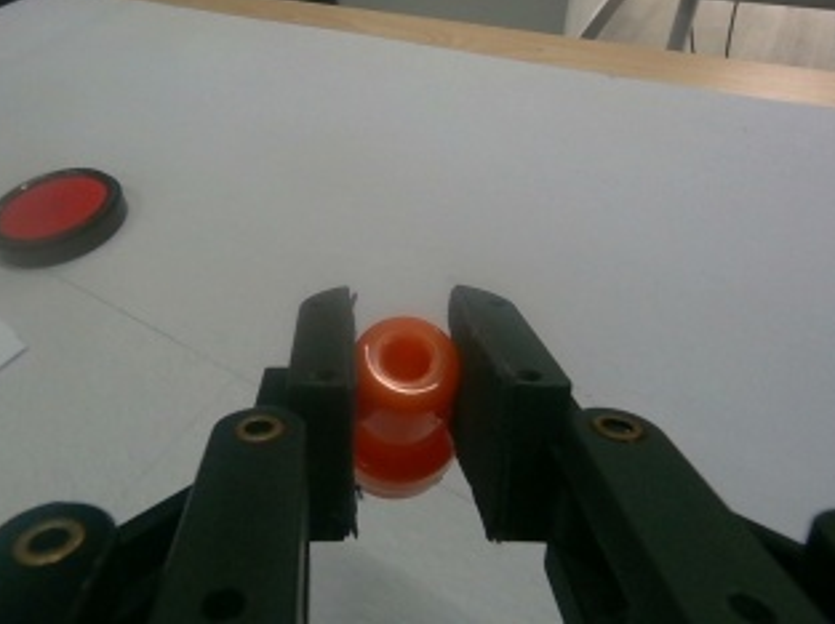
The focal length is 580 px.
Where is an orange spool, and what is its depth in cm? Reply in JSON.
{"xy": [404, 350], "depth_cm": 9.5}
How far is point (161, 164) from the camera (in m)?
0.338
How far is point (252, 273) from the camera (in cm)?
26.1
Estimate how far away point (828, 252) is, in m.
0.238
